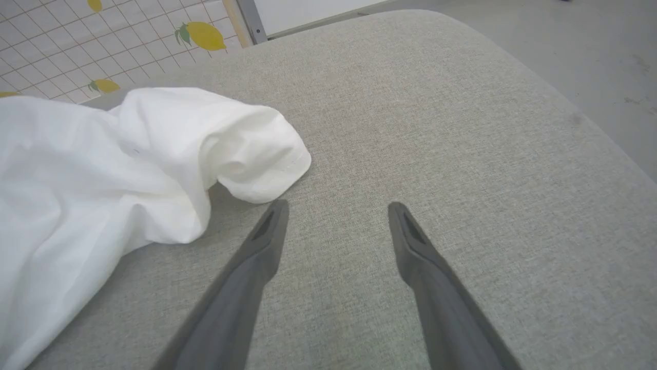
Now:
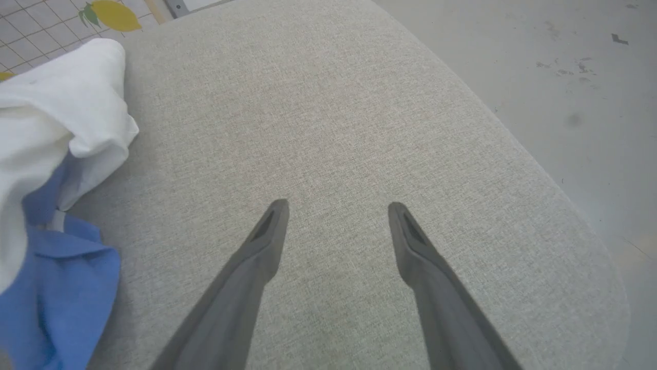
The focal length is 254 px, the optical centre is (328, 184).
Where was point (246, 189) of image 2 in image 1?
[367, 212]
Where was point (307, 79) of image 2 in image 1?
[421, 101]
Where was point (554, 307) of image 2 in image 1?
out of view
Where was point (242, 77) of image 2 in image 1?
[353, 95]
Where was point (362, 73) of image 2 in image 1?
[480, 98]
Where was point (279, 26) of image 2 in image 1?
[385, 48]
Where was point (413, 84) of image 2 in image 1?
[538, 112]
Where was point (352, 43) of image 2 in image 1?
[464, 67]
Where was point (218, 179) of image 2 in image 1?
[337, 197]
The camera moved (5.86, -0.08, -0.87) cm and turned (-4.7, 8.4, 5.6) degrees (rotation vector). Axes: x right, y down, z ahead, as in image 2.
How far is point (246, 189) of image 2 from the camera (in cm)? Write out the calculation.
In image 1: (367, 212)
Lens distortion: small
Corrected for the turn = (367, 212) rotated by (4.7, -8.4, -5.6) degrees = (331, 189)
Disparity in x = 331 − 246 = 85 px
Pixels from centre = 331 − 328 = 3 px
Depth = (focal length × move right − pixels from centre × move ahead) / disparity = (254 × 5.86 − 3 × (-0.87)) / 85 = (1488.44 − (-2.61)) / 85 = 1491.05 / 85 = 17.5 cm
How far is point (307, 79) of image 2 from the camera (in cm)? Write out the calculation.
In image 1: (421, 101)
Lens distortion: small
Corrected for the turn = (421, 101) rotated by (4.7, -8.4, -5.6) degrees = (374, 74)
Disparity in x = 374 − 307 = 67 px
Pixels from centre = 374 − 328 = 46 px
Depth = (focal length × move right − pixels from centre × move ahead) / disparity = (254 × 5.86 − 46 × (-0.87)) / 67 = (1488.44 − (-40.02)) / 67 = 1528.46 / 67 = 22.8 cm
